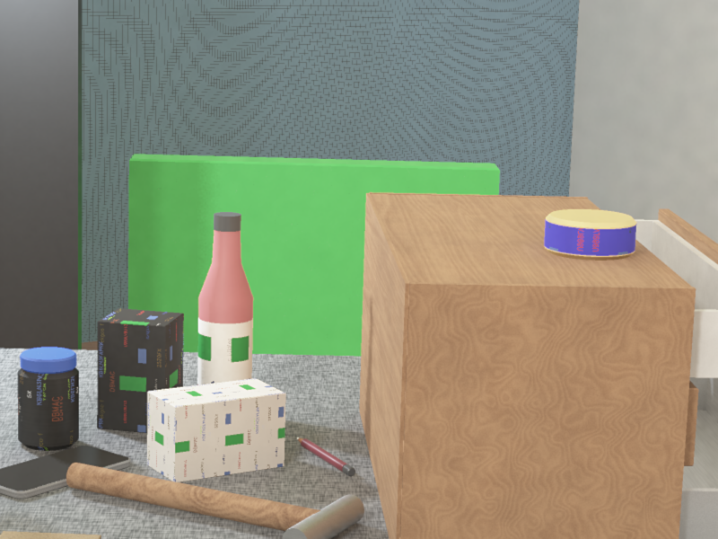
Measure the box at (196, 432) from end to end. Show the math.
True size ≈ 14.1 cm
Opposite edges: (147, 438), (285, 422)
Apparent size = √((285 - 147)² + (438 - 422)²) = 139 px
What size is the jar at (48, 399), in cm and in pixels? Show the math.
True size ≈ 10.8 cm
Opposite edges: (48, 347), (48, 450)
Apparent size = 450 - 347 = 103 px
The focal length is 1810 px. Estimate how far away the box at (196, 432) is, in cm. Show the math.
Depth = focal length · true size / apparent size = 1810 · 14.1 / 139 = 183.6 cm
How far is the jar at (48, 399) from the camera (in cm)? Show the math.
Depth = focal length · true size / apparent size = 1810 · 10.8 / 103 = 189.8 cm
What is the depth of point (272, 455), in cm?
184.3
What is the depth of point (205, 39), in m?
4.920
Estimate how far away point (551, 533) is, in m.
1.586
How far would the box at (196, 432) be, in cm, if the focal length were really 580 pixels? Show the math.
Depth = focal length · true size / apparent size = 580 · 14.1 / 139 = 58.8 cm
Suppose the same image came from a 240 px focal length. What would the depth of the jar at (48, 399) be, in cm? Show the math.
Depth = focal length · true size / apparent size = 240 · 10.8 / 103 = 25.2 cm
